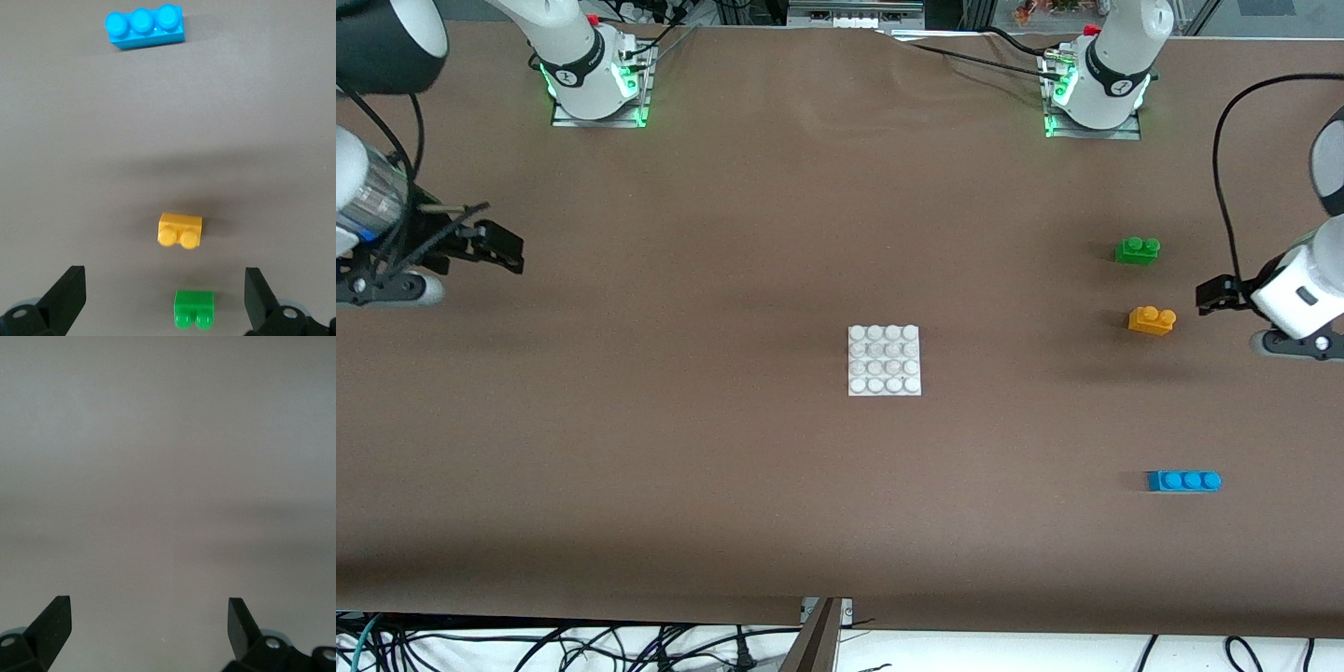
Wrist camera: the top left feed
relative position of the blue three-stud brick at (145, 26) wrt fingertips in gripper coords
Give it in metres. A rough figure will do.
left by 0.04 m, then up by 0.22 m, then forward by 0.18 m
relative position of the green two-stud brick at (195, 309) wrt fingertips in gripper coords
Give it in metres. A rough figure will do.
right by 0.03 m, then down by 0.18 m, then forward by 0.24 m
Given the gripper's current pointing direction, how far ahead of the fingertips is the yellow block at (180, 230)? Give it in metres. A rough figure will do.
0.23 m
Sighting down the gripper, is the yellow block at (180, 230) within 0.02 m of that line?
no
